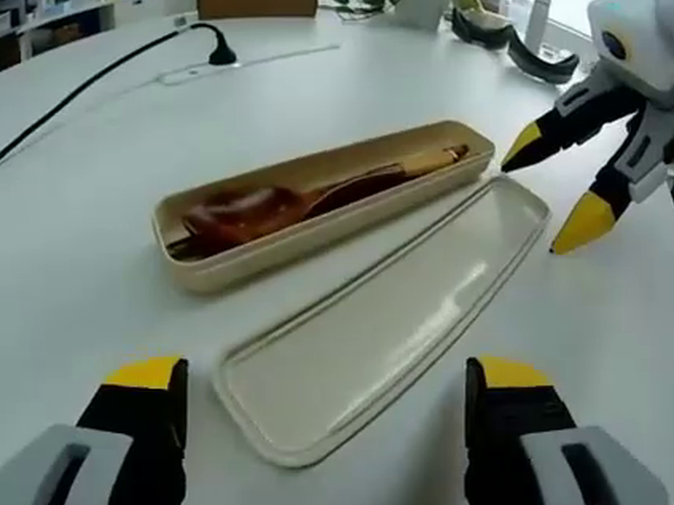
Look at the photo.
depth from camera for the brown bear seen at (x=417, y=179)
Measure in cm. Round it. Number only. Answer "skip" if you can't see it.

skip

In terms of depth, which comes first from the camera: the spot at (x=118, y=144) or the single open cutlery case seen at (x=322, y=204)? Answer "skip" if you can't see it.

single open cutlery case seen at (x=322, y=204)

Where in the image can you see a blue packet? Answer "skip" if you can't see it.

skip

What depth does the camera see the spot at (x=206, y=163) at (cm)? Round it. Number only.

22

